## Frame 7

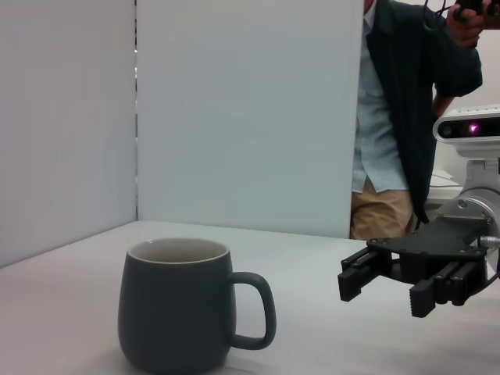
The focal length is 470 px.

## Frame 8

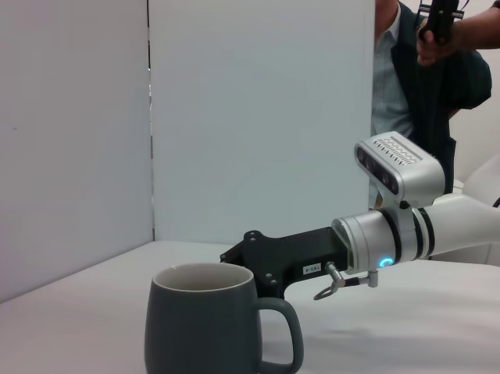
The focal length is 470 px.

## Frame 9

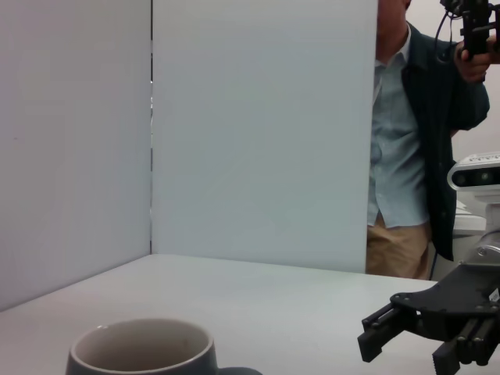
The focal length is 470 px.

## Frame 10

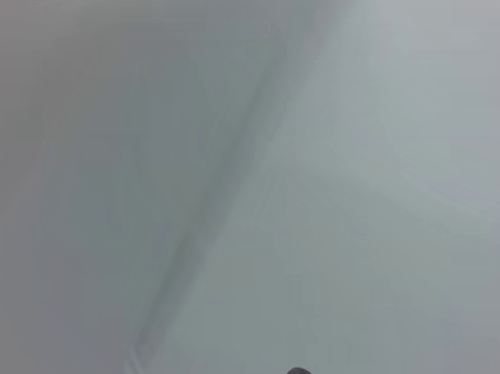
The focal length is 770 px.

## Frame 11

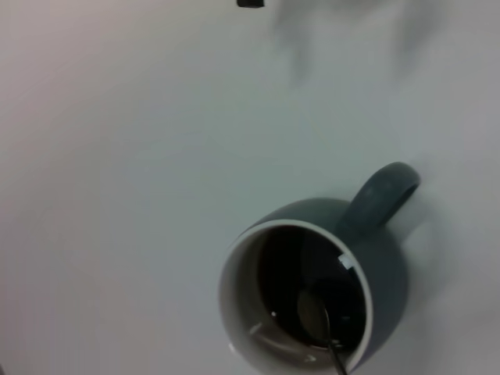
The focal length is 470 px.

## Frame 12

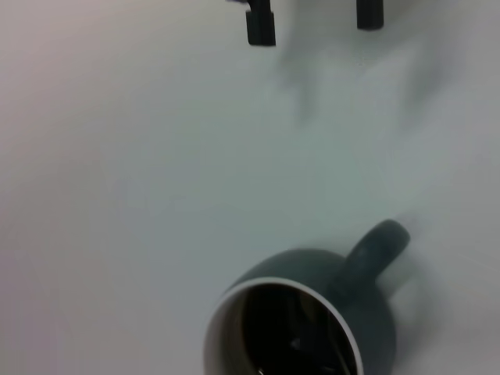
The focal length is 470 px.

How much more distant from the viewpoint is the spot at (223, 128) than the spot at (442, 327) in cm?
4.4
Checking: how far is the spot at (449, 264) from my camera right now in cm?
22.1
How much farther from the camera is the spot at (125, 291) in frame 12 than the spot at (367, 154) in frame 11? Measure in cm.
5.3
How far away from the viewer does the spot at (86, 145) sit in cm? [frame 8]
70.0
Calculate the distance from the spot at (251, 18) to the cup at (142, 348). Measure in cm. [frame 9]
61.7
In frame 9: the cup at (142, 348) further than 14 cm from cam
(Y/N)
Y
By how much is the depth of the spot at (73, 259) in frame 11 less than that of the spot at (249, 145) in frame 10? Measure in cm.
44.6
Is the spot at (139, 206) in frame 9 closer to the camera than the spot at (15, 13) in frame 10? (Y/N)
N
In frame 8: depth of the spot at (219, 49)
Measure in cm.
80.2
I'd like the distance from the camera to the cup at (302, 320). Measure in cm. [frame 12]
24.0
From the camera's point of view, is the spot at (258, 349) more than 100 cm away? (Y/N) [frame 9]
N
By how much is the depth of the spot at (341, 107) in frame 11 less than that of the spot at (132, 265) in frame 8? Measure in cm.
48.2
